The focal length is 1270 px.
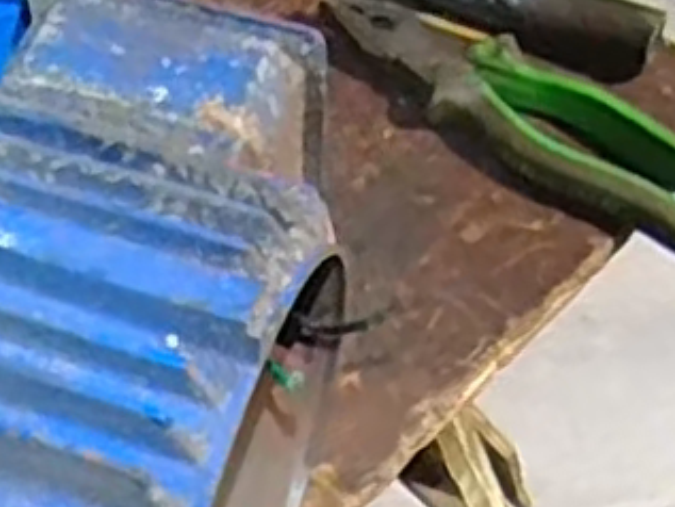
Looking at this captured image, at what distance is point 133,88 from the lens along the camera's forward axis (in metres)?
0.389

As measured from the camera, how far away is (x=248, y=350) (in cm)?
29.9

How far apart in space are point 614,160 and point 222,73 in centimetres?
20.4

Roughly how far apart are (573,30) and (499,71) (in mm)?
41

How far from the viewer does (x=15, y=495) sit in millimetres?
301

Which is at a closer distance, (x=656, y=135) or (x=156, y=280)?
(x=156, y=280)

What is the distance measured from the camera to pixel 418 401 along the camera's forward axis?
0.470m

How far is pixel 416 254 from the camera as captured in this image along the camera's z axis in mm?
508

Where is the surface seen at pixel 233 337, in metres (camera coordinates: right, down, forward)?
(-0.024, 0.020, 0.298)

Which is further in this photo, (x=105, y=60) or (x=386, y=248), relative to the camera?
(x=386, y=248)

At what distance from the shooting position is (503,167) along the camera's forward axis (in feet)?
1.742

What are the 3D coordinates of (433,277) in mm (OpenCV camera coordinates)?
(37, 10, 502)

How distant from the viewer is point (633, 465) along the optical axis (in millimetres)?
1163

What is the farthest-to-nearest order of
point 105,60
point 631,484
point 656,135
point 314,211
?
point 631,484 > point 656,135 > point 105,60 > point 314,211

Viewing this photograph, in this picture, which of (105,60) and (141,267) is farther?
(105,60)

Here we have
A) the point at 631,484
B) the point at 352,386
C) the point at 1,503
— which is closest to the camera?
the point at 1,503

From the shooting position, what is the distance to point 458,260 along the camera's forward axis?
50.6cm

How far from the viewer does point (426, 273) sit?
50.4 cm

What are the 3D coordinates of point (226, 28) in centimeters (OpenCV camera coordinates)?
(-3.5, -7.1, 40.3)

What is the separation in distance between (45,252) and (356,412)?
18.9 centimetres

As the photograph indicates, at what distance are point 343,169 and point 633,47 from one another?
13.1cm

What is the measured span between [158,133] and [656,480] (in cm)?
87.6

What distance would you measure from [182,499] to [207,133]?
0.423 feet
